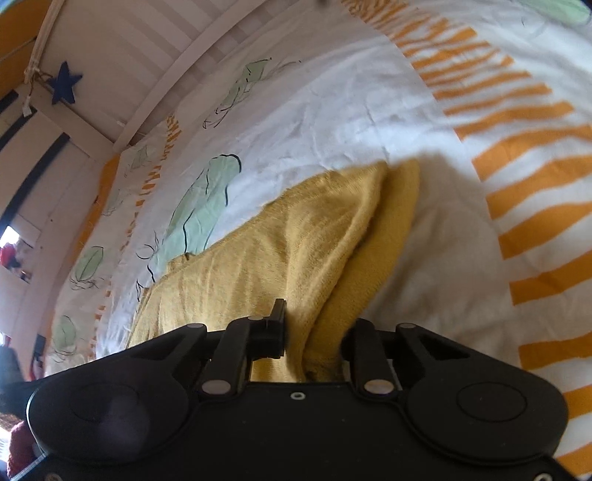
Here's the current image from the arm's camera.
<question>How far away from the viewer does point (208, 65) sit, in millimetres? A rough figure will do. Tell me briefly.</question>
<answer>The camera's distance to point (208, 65) comes out to 867 mm.</answer>
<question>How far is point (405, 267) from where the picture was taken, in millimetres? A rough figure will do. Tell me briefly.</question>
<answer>Point (405, 267) is at a depth of 145 mm.</answer>
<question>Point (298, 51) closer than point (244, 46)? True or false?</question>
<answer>True</answer>
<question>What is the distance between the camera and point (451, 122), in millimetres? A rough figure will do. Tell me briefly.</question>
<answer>The camera's distance to point (451, 122) comes out to 167 mm.</answer>
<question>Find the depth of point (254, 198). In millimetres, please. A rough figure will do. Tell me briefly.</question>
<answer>The picture puts point (254, 198) at a depth of 302 mm.</answer>
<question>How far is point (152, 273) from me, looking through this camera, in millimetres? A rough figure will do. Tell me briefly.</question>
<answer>The picture puts point (152, 273) at a depth of 432 mm.</answer>
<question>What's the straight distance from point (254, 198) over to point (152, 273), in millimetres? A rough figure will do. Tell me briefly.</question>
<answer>The distance separating point (254, 198) and point (152, 273) is roughly 262 mm.</answer>
